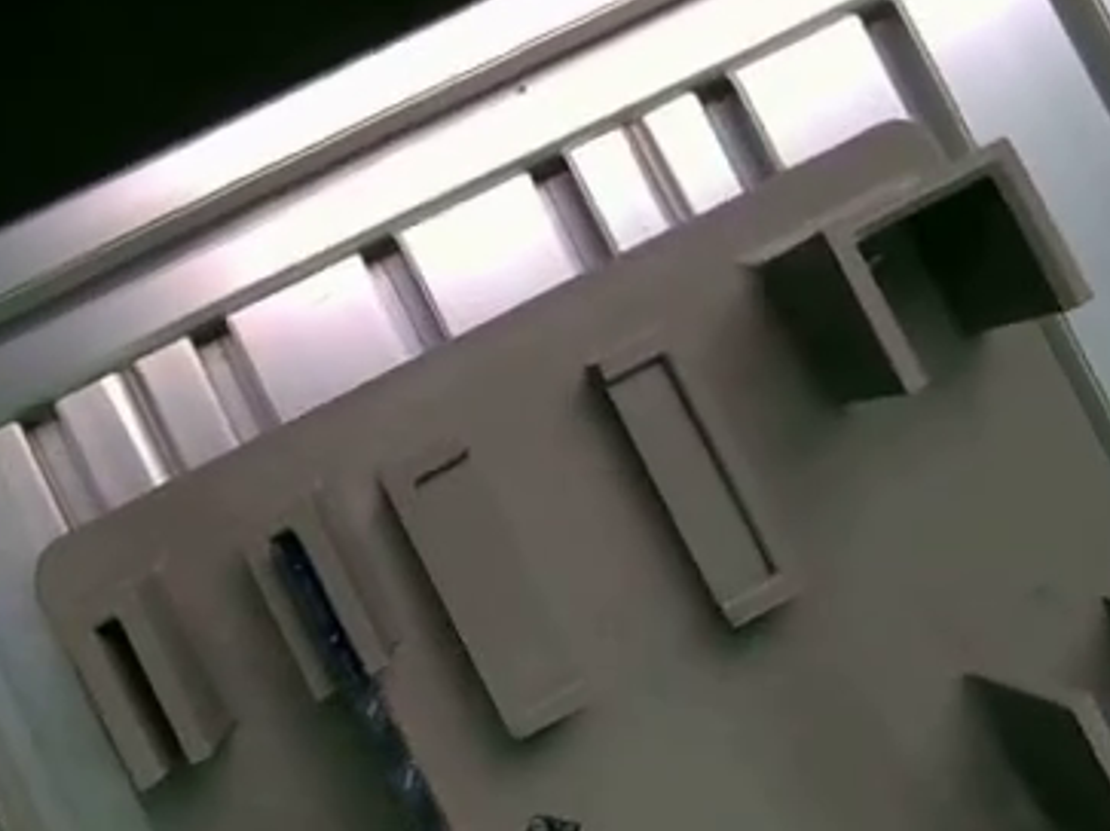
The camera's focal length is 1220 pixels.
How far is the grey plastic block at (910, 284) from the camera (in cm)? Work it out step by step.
Physical span ~ 5.0 cm
Endpoints: (800, 344), (1045, 212)
Span in pixels = sqrt((1045 - 800)**2 + (344 - 212)**2) = 278 px
Depth = focal length * physical span / span in pixels = 1220 * 5.0 / 278 = 21.9 cm
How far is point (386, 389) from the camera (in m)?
0.247
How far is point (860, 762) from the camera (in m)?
0.244
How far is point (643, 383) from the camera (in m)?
0.239
